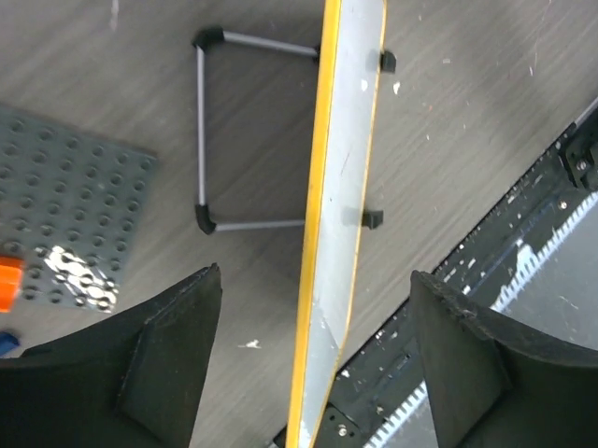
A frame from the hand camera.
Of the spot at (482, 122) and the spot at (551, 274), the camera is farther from the spot at (551, 274).
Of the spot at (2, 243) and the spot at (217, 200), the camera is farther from the spot at (217, 200).
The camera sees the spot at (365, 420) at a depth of 18.2 inches.
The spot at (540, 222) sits 19.8 inches from the camera.
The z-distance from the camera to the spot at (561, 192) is 19.9 inches.
